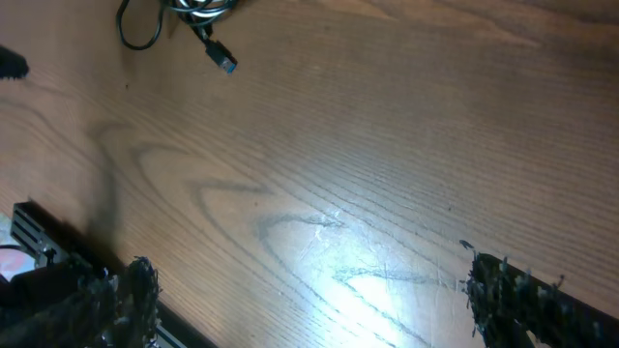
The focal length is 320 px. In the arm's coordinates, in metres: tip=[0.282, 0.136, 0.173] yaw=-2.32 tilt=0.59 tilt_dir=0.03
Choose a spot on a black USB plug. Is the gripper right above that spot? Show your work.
Black USB plug: at (218, 52)
Spot straight below the gripper: (401, 211)
Offset right in the picture: about -0.188 m
Offset up in the picture: about 0.155 m
Picture right, in the arm's axes = (cos(yaw), sin(yaw)) = (cos(-2.32), sin(-2.32)) = (-0.681, -0.732)
Picture up, in the arm's axes = (-sin(yaw), cos(yaw)) = (0.732, -0.681)
Move = offset right * picture right + offset up * picture up = -0.188 * (-0.681, -0.732) + 0.155 * (0.732, -0.681) = (0.241, 0.032) m
Goal = tip + move = (0.282, 0.136) + (0.241, 0.032) = (0.523, 0.168) m
Distance to move = sqrt(0.241^2 + 0.032^2) = 0.243 m
Lined up (within 0.02 m)? 0.243 >= 0.02, so no
